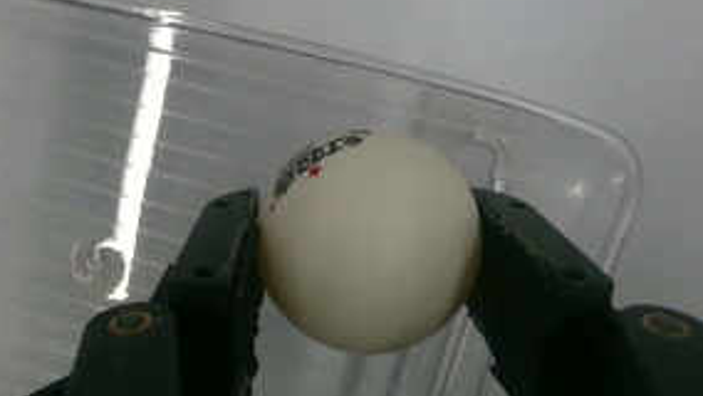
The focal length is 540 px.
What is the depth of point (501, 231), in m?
0.086
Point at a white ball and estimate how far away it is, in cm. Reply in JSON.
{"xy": [370, 226], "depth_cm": 8.1}
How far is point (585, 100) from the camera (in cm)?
16.7
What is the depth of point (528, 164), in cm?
17.2
